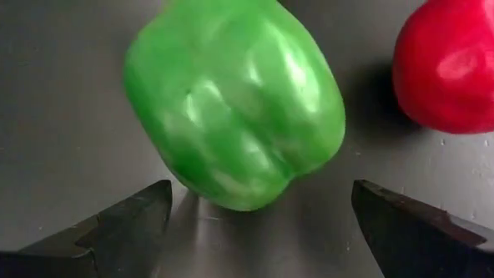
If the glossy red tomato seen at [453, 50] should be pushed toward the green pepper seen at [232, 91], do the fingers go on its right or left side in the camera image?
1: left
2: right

2

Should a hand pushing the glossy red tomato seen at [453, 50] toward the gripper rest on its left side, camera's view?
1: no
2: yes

1

